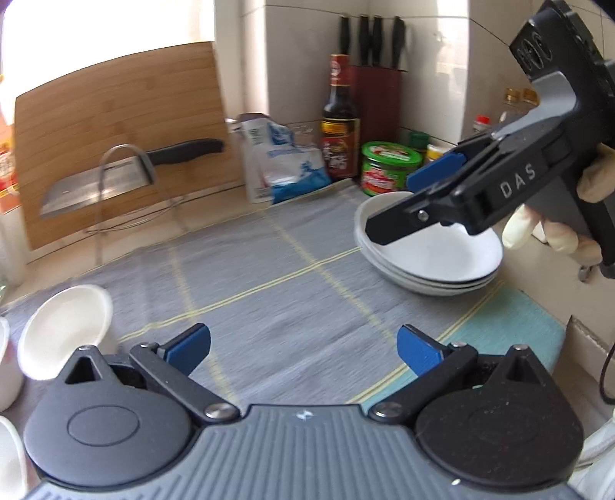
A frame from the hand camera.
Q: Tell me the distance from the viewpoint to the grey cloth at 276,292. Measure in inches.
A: about 11.7 in
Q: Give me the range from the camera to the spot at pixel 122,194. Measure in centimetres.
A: about 33.6 cm
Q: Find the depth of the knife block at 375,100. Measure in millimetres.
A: about 470 mm
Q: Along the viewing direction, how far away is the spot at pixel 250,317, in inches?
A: about 10.6 in
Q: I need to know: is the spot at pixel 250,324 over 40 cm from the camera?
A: no
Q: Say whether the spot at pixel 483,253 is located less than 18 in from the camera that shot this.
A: yes
